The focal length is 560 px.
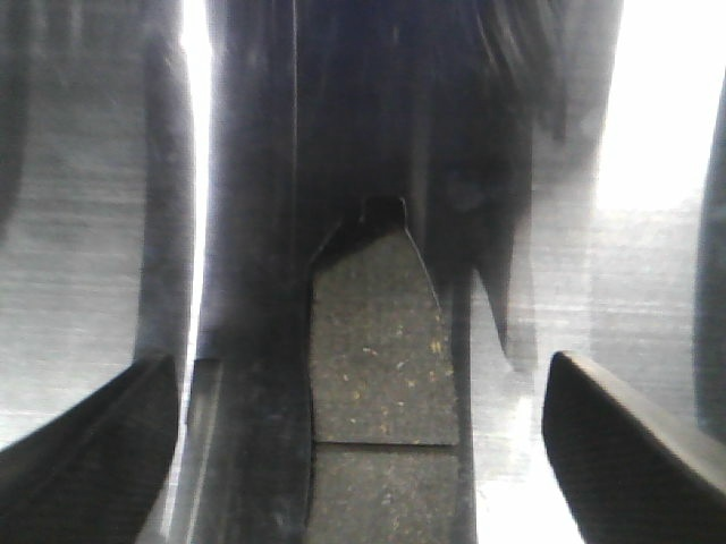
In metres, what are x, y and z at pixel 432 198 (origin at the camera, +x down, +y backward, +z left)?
(-0.014, -0.141, -0.017)

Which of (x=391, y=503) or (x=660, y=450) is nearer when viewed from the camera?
(x=660, y=450)

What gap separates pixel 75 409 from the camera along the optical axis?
0.09 m

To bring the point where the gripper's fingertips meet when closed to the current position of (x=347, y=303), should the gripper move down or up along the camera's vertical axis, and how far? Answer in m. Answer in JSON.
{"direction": "up", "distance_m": 0.019}

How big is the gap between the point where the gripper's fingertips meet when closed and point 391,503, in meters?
0.03

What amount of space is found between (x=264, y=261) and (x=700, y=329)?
11.1cm

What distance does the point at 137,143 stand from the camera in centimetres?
14.1

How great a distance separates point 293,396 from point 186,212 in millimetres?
54

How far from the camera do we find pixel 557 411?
0.11 metres

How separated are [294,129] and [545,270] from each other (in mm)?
72

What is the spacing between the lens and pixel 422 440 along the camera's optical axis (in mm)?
131

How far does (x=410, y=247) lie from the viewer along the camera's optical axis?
131 millimetres

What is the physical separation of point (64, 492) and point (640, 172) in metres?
0.14

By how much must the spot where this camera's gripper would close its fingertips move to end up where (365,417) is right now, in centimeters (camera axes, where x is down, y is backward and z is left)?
(0.8, -1.1, 0.0)

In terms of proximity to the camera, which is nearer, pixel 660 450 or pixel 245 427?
pixel 660 450

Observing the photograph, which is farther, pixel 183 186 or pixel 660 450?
pixel 183 186

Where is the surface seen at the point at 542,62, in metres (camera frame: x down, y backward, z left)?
(-0.048, -0.140, -0.044)

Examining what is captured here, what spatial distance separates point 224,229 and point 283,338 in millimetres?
31

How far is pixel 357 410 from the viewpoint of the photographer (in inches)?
5.17

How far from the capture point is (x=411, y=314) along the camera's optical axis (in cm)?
13.0

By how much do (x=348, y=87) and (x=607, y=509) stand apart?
106 millimetres

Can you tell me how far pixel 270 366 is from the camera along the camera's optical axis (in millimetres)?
143

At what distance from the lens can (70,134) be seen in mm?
141

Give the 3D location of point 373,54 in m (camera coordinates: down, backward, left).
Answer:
(-0.050, -0.140, -0.003)

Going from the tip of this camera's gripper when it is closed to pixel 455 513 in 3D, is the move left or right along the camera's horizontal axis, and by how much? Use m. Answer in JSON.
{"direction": "right", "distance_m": 0.022}
